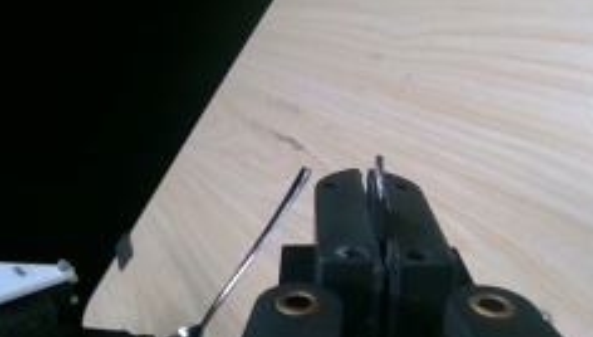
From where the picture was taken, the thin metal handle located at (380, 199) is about ten centimetres away.
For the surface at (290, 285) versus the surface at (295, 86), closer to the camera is the surface at (290, 285).
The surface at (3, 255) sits one hundred eight centimetres from the camera.
